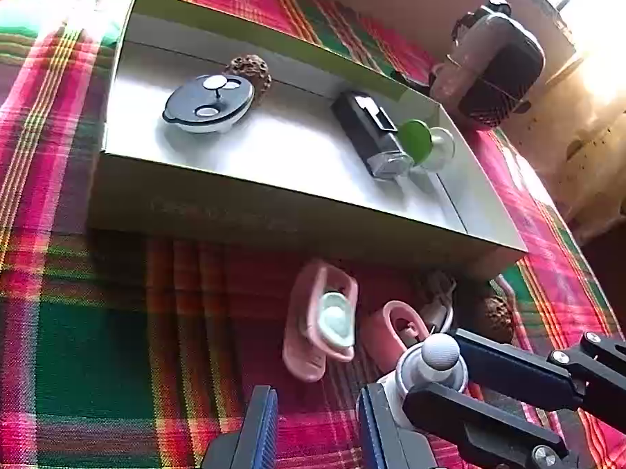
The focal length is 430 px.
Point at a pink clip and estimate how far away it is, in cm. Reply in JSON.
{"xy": [380, 338], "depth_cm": 16.7}
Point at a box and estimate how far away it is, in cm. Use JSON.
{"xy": [238, 191], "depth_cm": 13.8}
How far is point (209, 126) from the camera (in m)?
0.17
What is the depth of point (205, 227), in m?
0.15
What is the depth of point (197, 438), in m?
0.12
